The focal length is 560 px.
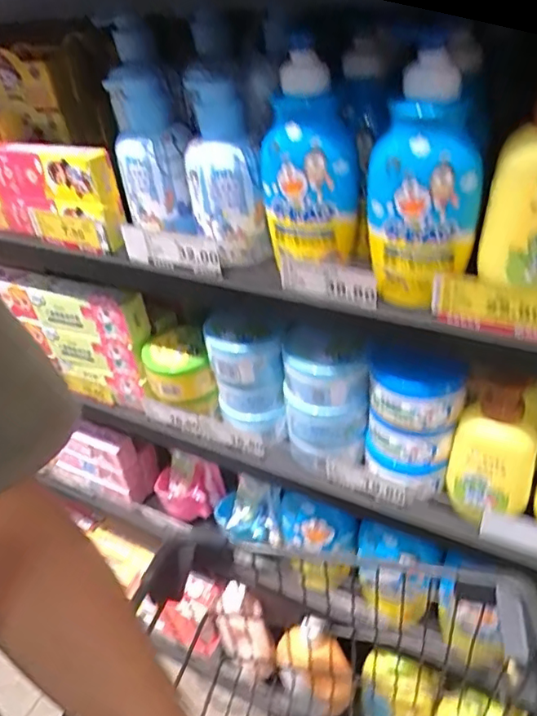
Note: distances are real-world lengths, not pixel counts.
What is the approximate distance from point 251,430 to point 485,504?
0.882ft

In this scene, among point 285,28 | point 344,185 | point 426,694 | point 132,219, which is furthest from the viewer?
point 426,694

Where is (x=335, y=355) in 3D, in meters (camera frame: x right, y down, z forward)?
(0.066, -0.002, 0.545)

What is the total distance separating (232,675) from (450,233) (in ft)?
3.198

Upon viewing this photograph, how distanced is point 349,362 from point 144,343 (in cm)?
27.3

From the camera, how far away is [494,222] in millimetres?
401

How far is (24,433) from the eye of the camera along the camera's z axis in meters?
0.278

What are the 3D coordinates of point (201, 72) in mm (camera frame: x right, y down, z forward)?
(-65, -277, 543)

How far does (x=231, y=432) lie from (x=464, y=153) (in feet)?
1.358

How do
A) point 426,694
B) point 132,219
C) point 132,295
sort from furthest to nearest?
point 426,694 > point 132,295 > point 132,219

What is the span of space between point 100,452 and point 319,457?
428mm

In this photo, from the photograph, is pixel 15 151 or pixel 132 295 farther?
pixel 132 295

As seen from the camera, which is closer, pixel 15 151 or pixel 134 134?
pixel 134 134

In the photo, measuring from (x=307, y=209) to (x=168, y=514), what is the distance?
619mm

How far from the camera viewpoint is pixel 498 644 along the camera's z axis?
2.187 feet

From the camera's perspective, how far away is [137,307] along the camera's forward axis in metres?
0.660

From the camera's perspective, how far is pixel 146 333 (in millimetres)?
700

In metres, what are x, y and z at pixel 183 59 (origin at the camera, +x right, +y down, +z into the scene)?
(-0.085, -0.298, 0.557)

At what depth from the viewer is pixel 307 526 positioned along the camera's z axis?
75.3 centimetres

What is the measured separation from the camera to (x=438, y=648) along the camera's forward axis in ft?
2.434

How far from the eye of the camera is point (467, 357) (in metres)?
0.449

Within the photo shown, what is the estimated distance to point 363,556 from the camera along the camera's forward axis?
2.383 ft

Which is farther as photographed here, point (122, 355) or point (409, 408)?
point (122, 355)
